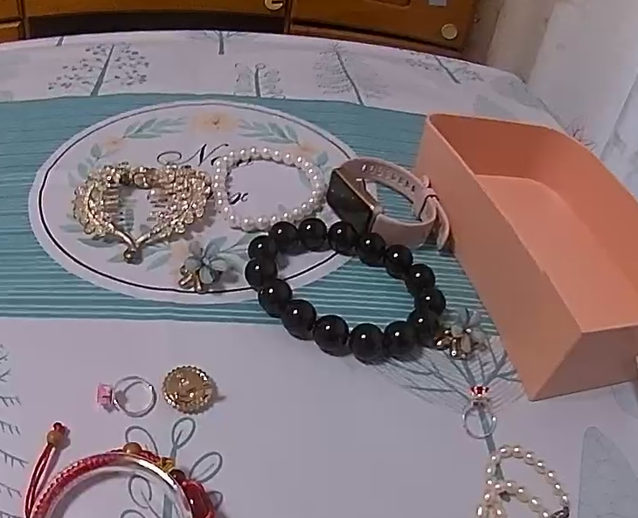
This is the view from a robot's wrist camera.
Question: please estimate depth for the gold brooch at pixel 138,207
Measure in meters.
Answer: 0.284 meters

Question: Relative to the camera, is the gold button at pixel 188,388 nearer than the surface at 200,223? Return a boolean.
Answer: true

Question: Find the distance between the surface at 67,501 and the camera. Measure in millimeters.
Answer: 159 millimeters

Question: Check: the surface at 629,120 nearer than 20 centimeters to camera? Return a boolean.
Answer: false

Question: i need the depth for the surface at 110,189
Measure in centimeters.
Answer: 27.4 centimeters

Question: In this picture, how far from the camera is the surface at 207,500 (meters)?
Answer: 0.166 meters

